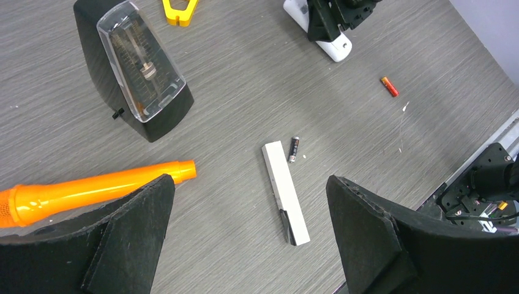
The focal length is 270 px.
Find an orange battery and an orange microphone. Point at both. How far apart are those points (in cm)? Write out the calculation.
Orange battery: pixel (386, 82), depth ≈ 49.4 cm
Orange microphone: pixel (31, 202), depth ≈ 29.9 cm
Difference across the image ≈ 53.2 cm
Depth difference = 49.4 − 29.9 = 19.5 cm
Distance = √(difference across the image² + depth difference²) = √(53.2² + 19.5²) = 56.7 cm
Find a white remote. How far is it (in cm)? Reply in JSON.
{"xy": [338, 48], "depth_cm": 46.6}
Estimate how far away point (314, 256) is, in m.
0.400
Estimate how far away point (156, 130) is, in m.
0.360
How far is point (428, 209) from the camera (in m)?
0.463
